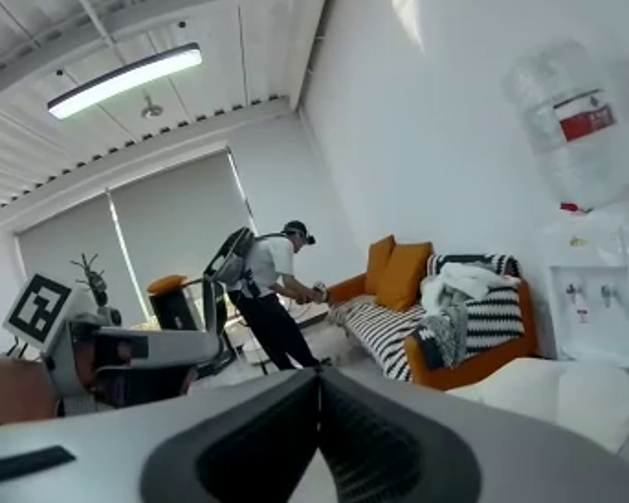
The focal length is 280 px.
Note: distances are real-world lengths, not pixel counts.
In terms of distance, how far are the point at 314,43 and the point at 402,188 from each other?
1680 mm

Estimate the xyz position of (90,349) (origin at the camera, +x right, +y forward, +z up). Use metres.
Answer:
(-0.184, 0.190, -0.084)

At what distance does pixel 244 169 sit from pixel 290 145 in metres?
0.634

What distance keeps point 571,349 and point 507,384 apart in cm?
24.8

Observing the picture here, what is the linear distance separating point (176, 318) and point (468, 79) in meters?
3.165

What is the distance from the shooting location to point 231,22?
1.714m

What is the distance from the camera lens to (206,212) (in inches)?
127.01

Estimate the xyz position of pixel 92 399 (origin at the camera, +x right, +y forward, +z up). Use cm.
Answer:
(-18.8, 18.8, -12.8)

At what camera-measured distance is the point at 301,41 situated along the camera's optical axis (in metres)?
2.081

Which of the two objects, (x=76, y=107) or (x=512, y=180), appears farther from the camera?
(x=76, y=107)

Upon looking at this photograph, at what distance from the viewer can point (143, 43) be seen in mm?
1554

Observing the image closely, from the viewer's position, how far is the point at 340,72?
79.99 inches

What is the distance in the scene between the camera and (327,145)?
294.2 cm

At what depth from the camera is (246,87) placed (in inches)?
106.39

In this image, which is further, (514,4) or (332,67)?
(332,67)

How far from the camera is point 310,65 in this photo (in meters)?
2.498

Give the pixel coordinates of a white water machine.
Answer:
[604,274]

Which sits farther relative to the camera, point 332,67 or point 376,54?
point 332,67
